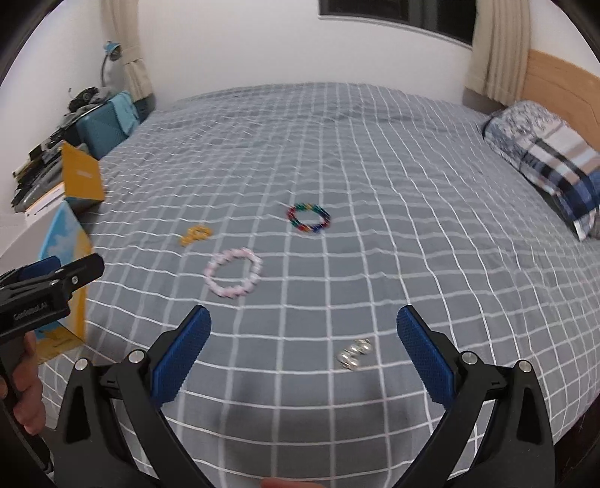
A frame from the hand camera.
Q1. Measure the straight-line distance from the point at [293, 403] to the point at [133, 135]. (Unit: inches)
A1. 48.2in

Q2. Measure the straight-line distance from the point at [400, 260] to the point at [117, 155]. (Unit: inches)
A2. 40.9in

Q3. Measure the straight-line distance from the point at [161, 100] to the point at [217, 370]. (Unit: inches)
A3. 57.1in

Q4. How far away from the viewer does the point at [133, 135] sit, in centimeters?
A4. 78.6cm

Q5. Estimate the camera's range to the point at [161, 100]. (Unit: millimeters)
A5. 956mm

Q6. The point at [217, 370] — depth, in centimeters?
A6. 19.7cm

